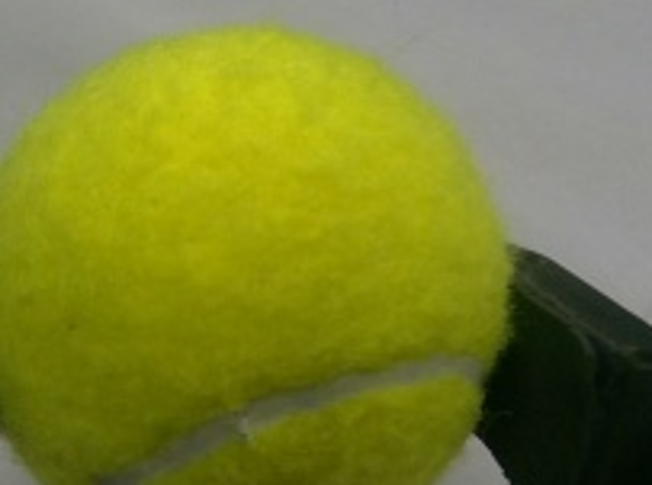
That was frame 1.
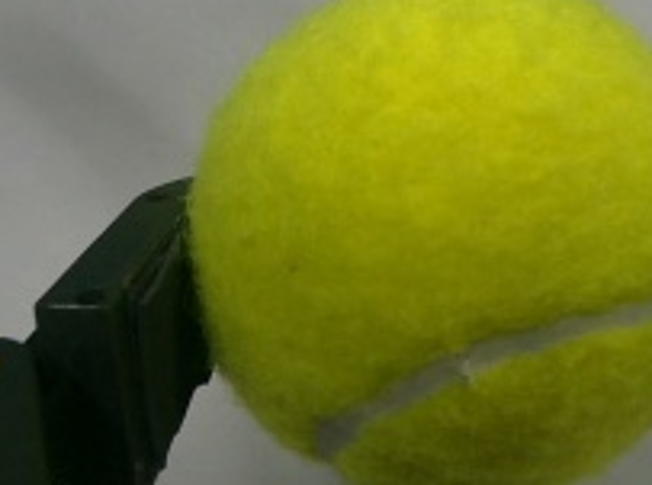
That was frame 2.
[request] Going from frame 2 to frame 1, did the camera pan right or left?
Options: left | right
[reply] right
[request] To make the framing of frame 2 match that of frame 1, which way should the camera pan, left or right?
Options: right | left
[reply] right
